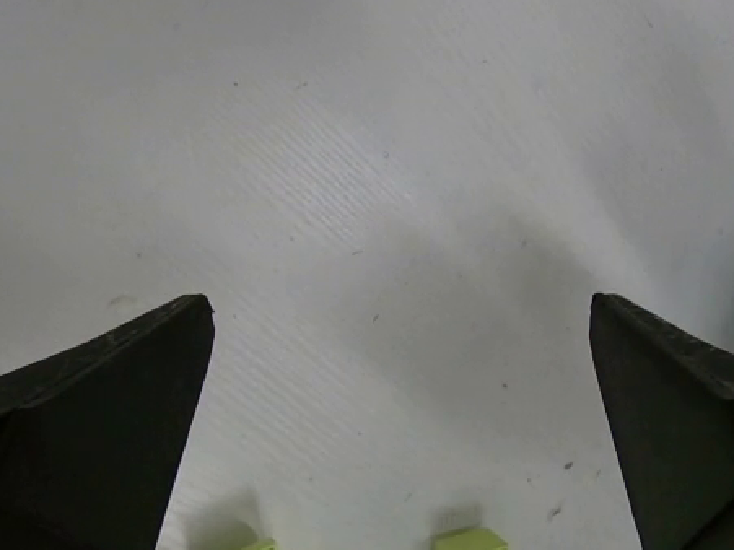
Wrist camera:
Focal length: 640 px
The camera sees the spot at pixel (708, 70) at a depth of 35.9 cm.
distance from the spot at pixel (150, 526) to the spot at pixel (142, 54) is roughly 17.4 cm
From the viewpoint of this photo, the spot at pixel (150, 526) is 12.5 cm away.
